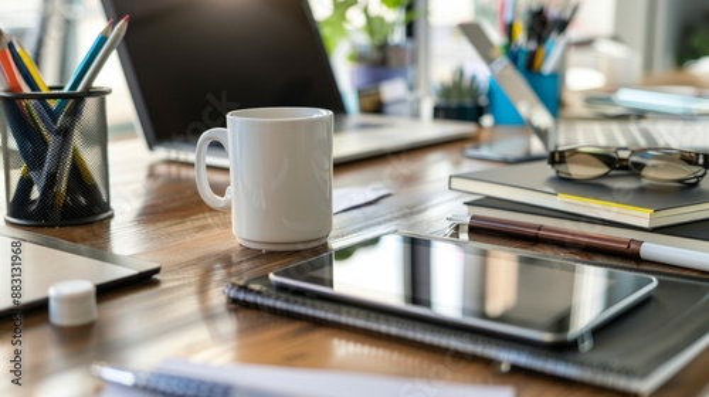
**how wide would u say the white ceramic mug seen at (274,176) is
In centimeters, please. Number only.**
9.0

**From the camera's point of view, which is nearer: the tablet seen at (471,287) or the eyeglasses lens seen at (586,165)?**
tablet

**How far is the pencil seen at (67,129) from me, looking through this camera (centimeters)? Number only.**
95.4

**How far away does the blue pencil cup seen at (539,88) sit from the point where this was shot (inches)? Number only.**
59.6

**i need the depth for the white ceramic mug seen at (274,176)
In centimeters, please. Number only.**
87.5

